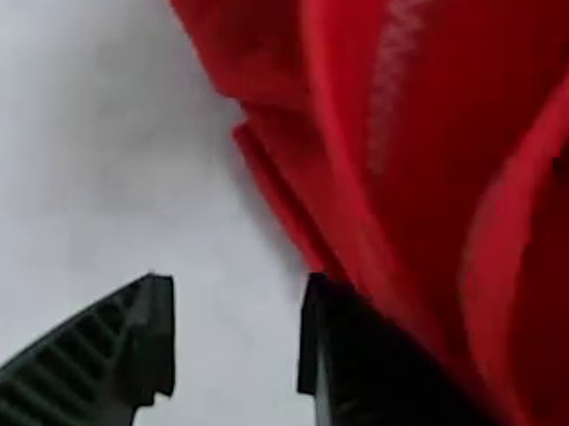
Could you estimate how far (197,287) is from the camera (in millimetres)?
186

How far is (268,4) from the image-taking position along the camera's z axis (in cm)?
17.5

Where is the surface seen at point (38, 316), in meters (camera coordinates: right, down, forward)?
(-0.056, 0.024, 0.184)

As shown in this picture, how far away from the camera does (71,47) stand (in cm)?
18.0

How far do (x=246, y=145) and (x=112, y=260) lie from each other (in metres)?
0.040

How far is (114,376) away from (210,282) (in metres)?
0.080

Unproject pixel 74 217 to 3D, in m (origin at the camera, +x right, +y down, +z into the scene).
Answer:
(-0.048, 0.001, 0.183)

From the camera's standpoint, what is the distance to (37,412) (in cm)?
9.8

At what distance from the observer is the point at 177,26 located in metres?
0.182

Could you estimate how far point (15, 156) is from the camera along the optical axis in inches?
7.11

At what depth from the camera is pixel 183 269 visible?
7.31 inches

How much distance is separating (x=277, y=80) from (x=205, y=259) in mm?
44

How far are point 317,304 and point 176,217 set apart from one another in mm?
66

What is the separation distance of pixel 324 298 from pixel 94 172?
77 mm

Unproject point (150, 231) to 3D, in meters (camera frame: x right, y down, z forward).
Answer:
(-0.030, 0.004, 0.184)

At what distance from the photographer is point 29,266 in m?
0.182

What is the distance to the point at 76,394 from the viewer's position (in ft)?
0.337
